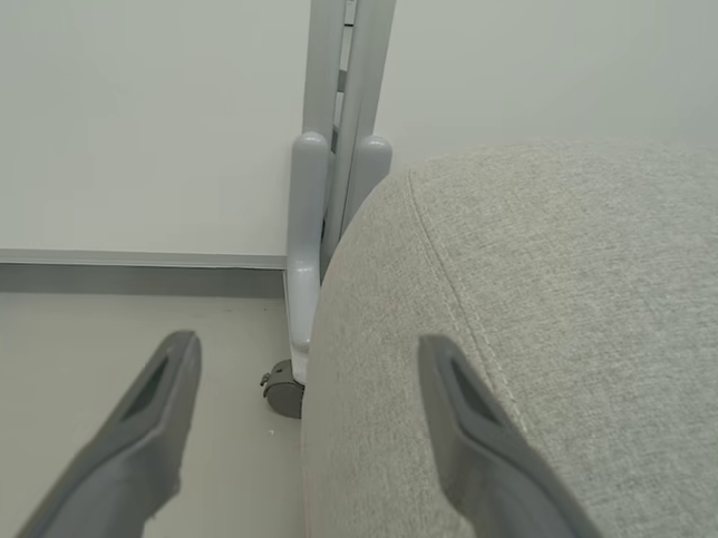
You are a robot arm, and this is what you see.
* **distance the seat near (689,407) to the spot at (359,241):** 0.193 m
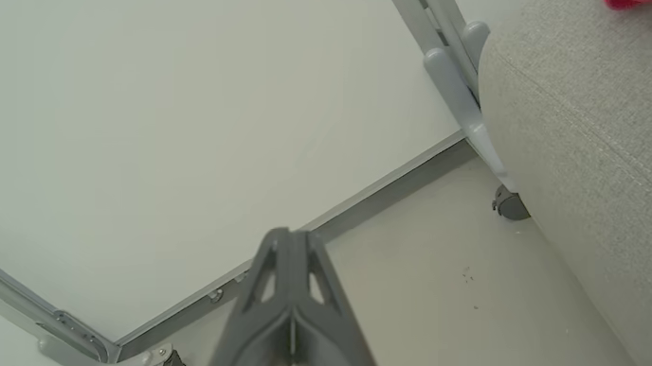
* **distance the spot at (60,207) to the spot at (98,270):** 0.170 m
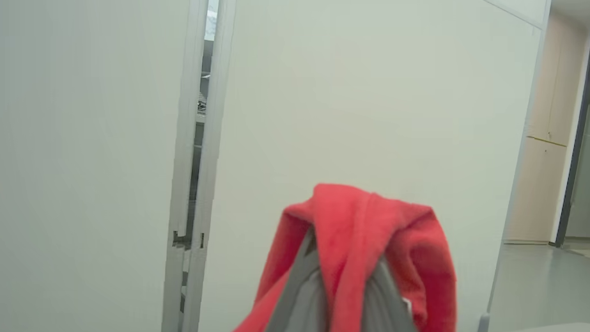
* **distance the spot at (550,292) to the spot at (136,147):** 2.786 m
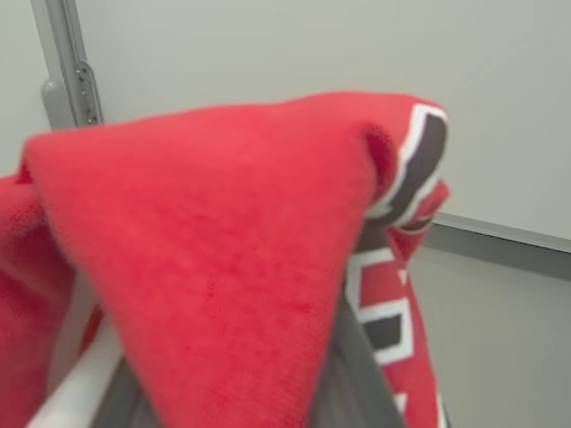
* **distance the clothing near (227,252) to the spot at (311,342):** 0.014 m
